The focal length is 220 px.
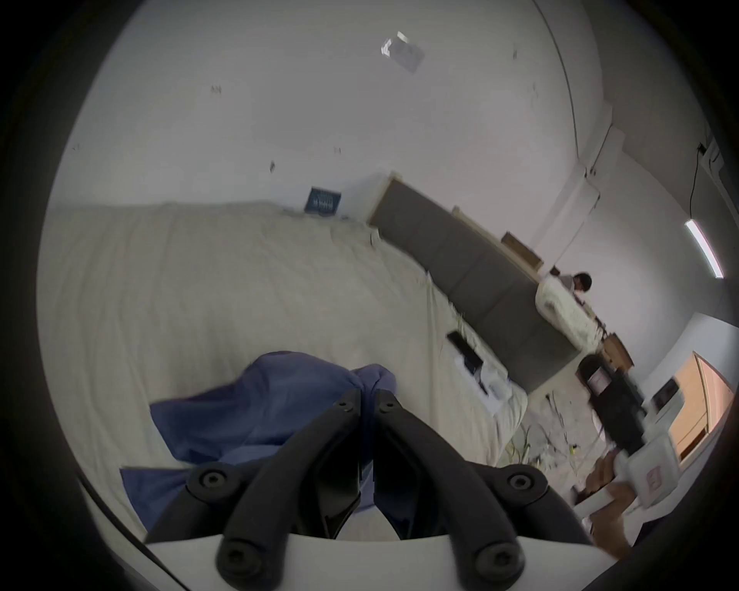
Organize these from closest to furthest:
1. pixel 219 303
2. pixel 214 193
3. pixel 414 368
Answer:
pixel 219 303
pixel 414 368
pixel 214 193

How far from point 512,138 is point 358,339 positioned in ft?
4.64

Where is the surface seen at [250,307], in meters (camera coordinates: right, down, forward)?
(-0.232, 0.021, 0.384)

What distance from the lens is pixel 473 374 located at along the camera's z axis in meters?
0.54

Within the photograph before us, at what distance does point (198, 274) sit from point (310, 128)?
24.90 inches

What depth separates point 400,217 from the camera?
2.953 feet

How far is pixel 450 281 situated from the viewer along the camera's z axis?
2.493ft

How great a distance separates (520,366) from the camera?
1.862 feet

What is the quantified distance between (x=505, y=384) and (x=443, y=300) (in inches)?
13.61

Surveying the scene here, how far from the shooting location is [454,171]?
104.7 cm

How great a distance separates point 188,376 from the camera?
23.9cm

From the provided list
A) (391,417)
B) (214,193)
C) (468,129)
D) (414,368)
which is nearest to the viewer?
(391,417)

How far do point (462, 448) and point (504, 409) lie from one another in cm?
21.1

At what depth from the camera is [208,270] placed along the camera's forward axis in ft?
1.26

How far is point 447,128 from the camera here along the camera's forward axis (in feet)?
2.83

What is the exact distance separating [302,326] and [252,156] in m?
0.65

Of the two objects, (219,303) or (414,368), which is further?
(414,368)

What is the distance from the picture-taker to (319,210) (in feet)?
2.76

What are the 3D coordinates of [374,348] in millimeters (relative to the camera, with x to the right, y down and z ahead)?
(9, 111, 459)

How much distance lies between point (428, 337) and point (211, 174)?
0.89 meters

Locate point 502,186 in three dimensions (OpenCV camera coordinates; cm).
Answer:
(85.7, -71.0, 112.6)

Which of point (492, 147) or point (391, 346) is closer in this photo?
point (391, 346)

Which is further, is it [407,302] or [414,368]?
[407,302]
